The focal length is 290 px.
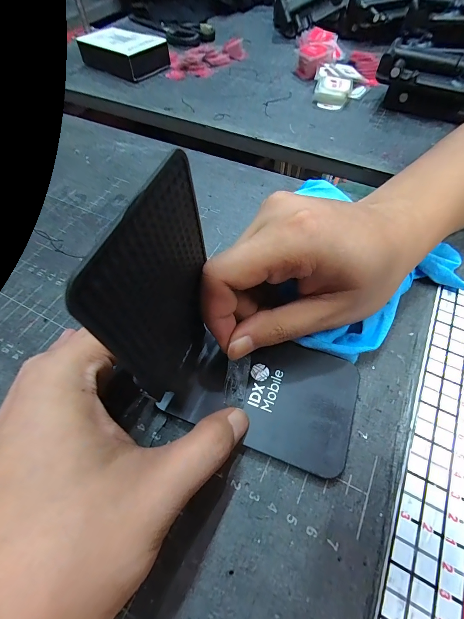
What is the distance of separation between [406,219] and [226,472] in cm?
17.2

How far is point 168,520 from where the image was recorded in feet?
0.338

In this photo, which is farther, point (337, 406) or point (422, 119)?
point (422, 119)

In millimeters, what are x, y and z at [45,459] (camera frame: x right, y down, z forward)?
(-61, 48, 94)

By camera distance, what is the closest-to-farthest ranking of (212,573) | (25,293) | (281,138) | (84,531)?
1. (84,531)
2. (212,573)
3. (25,293)
4. (281,138)

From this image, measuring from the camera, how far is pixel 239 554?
135 millimetres

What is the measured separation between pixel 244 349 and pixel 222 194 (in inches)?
7.04

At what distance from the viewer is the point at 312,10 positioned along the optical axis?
45.8 centimetres

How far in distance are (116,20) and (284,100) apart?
1.560 ft

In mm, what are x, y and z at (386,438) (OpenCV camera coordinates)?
(84, 70, 159)

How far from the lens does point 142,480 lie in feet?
0.340

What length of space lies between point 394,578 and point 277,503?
0.186ft

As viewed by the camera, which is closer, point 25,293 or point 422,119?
point 25,293

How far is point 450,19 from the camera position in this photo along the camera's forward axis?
0.324 meters

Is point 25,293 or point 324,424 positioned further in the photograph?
point 25,293

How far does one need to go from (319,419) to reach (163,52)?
509 millimetres

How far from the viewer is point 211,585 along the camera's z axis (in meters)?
0.128

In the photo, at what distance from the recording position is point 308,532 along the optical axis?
0.454 feet

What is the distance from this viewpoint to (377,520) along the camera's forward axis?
14.0 cm

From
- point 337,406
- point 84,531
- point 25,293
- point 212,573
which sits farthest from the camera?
point 25,293

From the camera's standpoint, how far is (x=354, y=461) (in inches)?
6.04

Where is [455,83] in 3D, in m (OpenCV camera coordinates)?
(0.226, -0.228, 0.295)

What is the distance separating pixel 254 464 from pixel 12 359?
0.166m
